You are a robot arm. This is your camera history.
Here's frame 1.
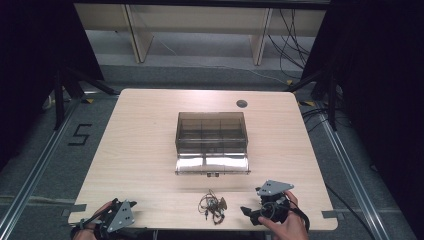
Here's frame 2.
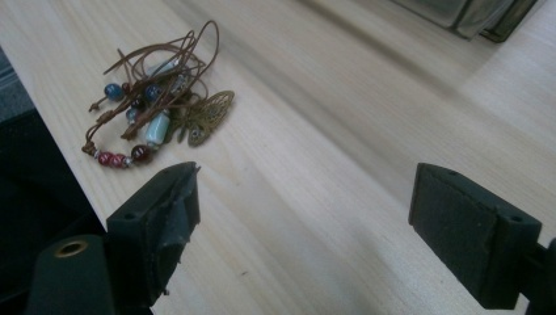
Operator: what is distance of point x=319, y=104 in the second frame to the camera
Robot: It's 16.1 centimeters away.
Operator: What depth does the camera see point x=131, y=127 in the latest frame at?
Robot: Looks like 15.0 centimeters.
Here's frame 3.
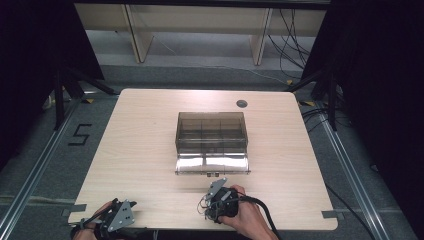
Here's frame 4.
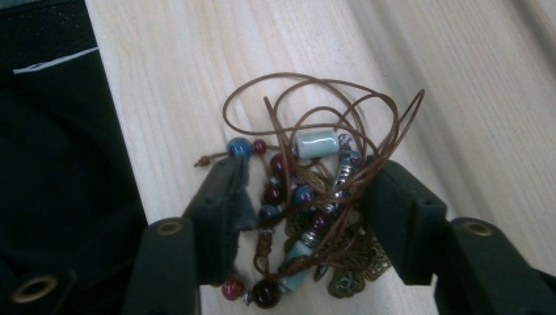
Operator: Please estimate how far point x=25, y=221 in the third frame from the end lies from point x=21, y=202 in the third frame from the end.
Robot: Looks like 1.9 centimeters.
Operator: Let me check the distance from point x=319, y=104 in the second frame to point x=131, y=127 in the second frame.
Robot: Straight line: 10.2 centimeters.
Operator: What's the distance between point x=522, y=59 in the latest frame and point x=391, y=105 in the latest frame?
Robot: Looks like 6.2 centimeters.
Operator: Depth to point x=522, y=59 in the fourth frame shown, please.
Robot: That's 12.2 centimeters.
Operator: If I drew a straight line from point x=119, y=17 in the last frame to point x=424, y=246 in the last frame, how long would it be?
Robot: Estimated: 14.2 centimeters.
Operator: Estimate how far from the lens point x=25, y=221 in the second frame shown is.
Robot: I'd estimate 23.1 centimeters.
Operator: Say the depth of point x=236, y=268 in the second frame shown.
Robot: It's about 12.5 centimeters away.
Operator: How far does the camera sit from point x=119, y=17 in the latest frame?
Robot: Roughly 12.2 centimeters.
